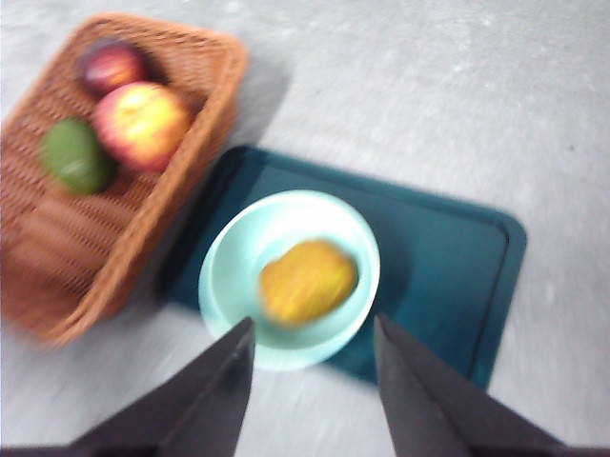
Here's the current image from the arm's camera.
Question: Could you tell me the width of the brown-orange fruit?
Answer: Best guess: 2.0 inches.

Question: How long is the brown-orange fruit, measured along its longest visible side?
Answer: around 2.9 inches

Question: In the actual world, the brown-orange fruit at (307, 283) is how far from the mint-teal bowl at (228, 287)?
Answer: ~2.3 inches

